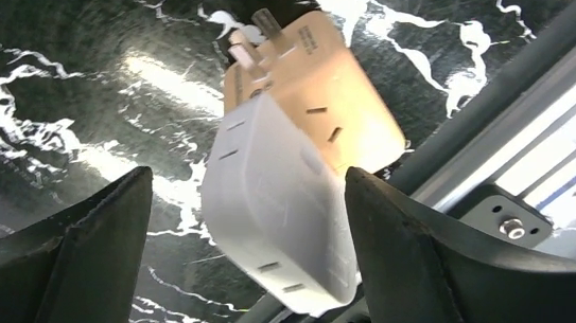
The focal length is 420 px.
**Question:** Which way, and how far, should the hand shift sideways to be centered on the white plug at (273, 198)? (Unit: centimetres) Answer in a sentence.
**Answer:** The left/right gap between the gripper fingers and the white plug at (273, 198) measures 0.7 cm right.

